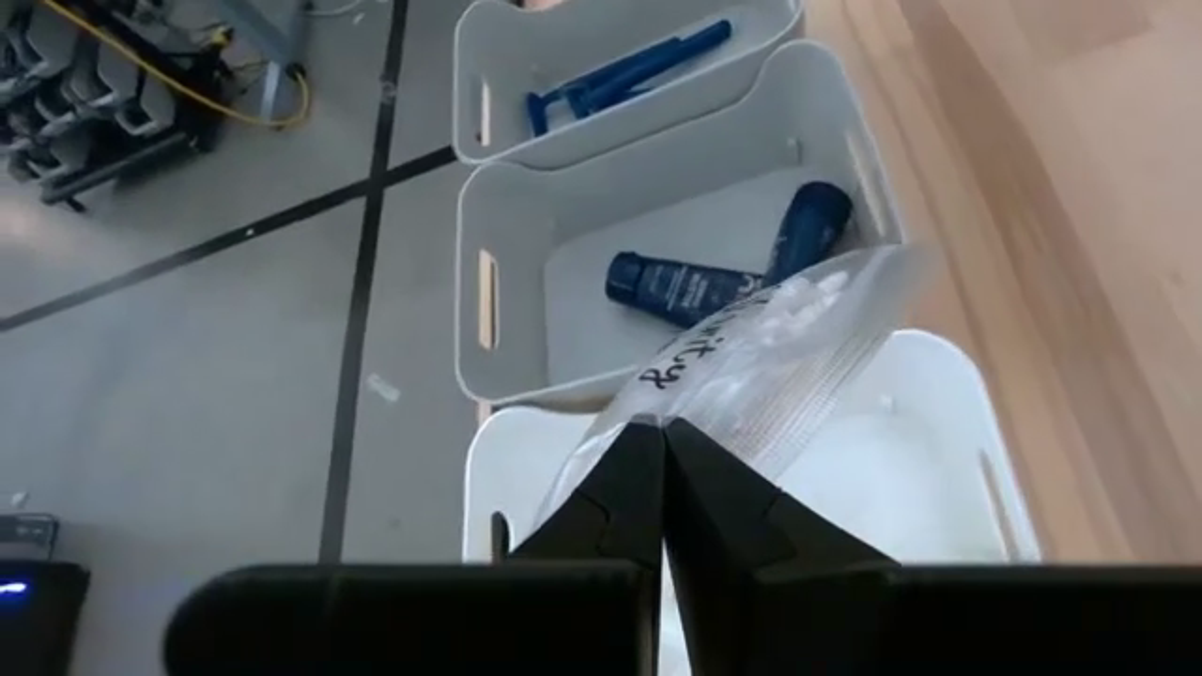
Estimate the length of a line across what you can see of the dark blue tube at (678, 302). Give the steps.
True size ≈ 3.2 cm
Endpoints: (675, 324), (686, 263)
Apparent size = √((686 - 675)² + (324 - 263)²) = 62 px
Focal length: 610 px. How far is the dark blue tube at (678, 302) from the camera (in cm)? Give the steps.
Distance = focal length · true size / apparent size = 610 · 3.2 / 62 = 31.5 cm
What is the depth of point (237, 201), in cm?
215.6
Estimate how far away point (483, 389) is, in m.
0.28
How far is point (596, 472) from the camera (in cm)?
8.2
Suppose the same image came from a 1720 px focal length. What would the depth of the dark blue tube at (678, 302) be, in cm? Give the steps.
Distance = focal length · true size / apparent size = 1720 · 3.2 / 62 = 88.8 cm
